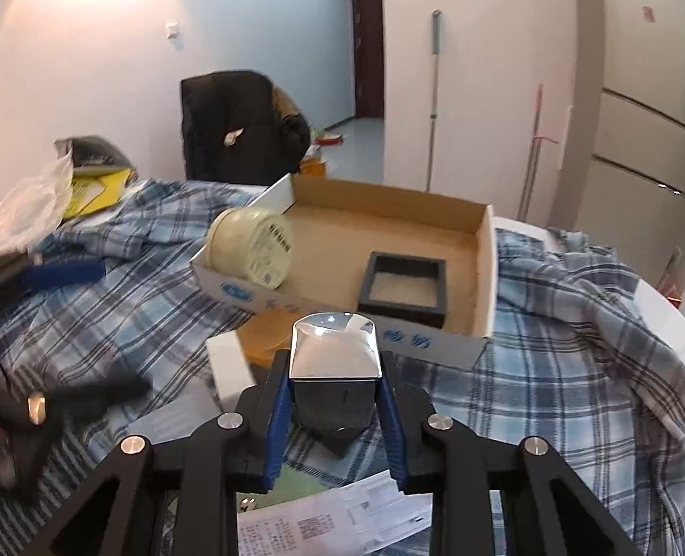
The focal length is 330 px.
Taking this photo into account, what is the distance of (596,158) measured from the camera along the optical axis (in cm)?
82.6

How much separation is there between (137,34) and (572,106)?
89.92 inches

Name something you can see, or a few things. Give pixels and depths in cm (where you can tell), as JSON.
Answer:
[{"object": "cream round jar", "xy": [255, 253], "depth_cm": 24.4}, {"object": "white block", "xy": [228, 373], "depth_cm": 16.7}, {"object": "shiny silver lid", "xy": [334, 365], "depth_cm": 10.8}, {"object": "open cardboard box", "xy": [486, 283]}]

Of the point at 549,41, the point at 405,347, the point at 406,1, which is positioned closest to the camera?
the point at 405,347

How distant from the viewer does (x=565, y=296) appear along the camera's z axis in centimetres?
22.3

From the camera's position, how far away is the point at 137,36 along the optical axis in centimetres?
117.2

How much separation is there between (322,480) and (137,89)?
2.03 meters

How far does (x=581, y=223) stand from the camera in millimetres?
979

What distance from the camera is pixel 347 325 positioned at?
0.392 feet

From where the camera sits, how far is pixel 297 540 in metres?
0.11

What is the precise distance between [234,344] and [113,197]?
0.43 meters

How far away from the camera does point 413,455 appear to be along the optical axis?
0.226 feet

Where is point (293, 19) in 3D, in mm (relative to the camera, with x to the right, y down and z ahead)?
(-436, -2469, 2366)

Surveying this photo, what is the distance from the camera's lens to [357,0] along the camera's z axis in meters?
3.08

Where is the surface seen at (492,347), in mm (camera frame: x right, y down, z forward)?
(117, 54, 231)

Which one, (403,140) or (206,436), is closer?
(206,436)

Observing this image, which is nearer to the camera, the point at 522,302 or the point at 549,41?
the point at 522,302

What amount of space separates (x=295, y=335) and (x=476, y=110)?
1587mm
